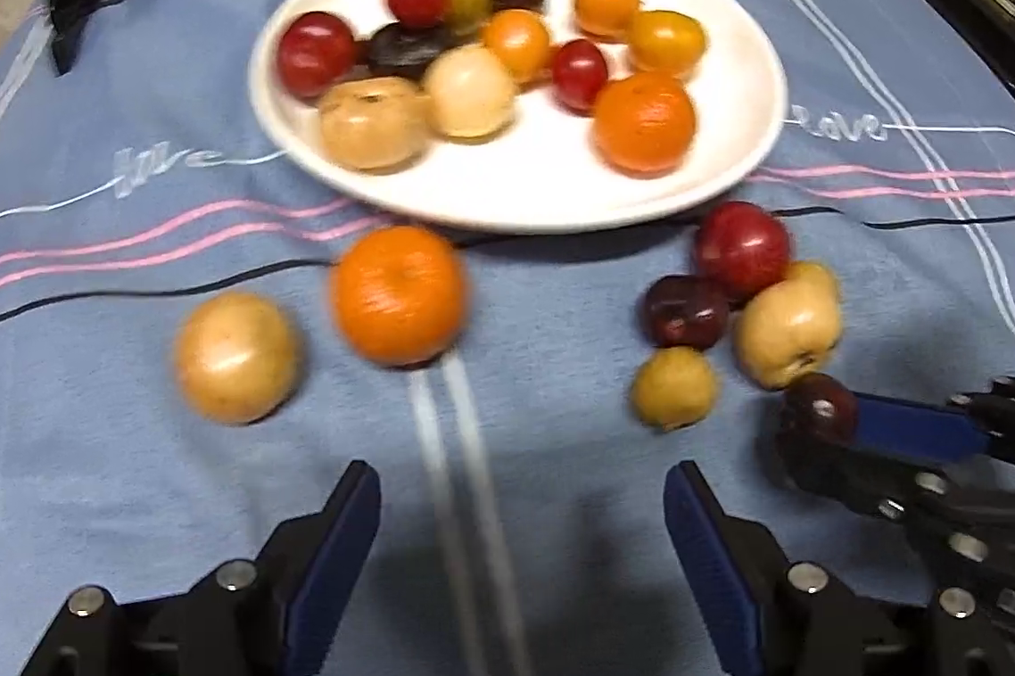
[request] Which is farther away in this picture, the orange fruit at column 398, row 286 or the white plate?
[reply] The white plate.
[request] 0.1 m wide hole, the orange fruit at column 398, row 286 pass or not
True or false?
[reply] True.
